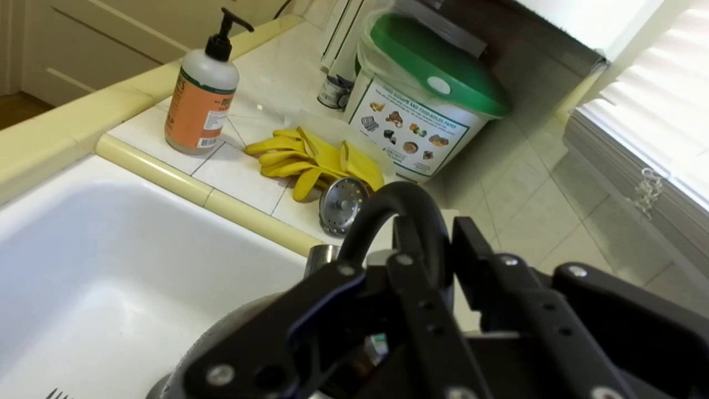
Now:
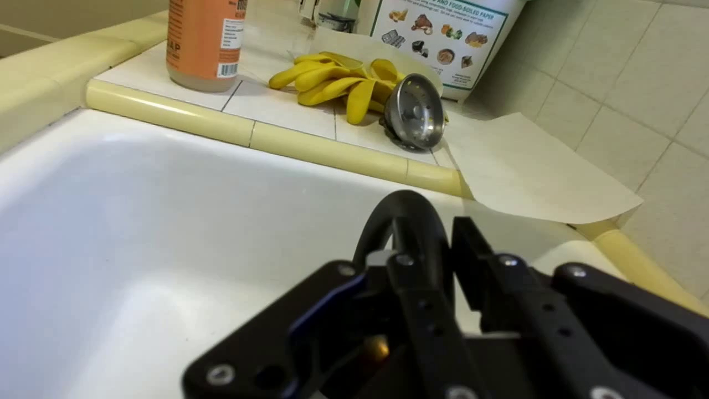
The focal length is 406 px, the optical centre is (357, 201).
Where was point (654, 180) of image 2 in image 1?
hidden
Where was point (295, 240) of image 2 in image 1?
[222, 279]
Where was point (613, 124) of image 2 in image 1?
hidden
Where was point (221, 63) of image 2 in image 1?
[202, 138]
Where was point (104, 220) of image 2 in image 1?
[85, 237]
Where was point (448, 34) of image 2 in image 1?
[415, 131]
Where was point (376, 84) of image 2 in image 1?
[322, 174]
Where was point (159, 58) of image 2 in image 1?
[166, 112]
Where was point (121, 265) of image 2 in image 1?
[90, 267]
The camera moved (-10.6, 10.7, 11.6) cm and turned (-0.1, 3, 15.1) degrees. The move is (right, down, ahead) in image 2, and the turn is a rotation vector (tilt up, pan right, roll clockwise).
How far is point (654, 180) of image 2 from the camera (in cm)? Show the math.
In image 1: hidden, so can't triangulate
Depth by eye ≈ 37.6 cm
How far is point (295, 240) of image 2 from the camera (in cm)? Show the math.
In image 1: (222, 279)
Lens distortion: small
Corrected for the turn = (222, 279) rotated by (0.1, -3, -15.1) degrees = (224, 315)
Disparity in y = 315 - 240 = 75 px
Pixels from centre = 315 - 201 = 114 px
Depth = (focal length * move down - pixels from centre * move ahead) / disparity = (406 * 10.7 - 114 * 11.6) / 75 = (4344.2 - 1322.4) / 75 = 3021.8 / 75 = 40.3 cm
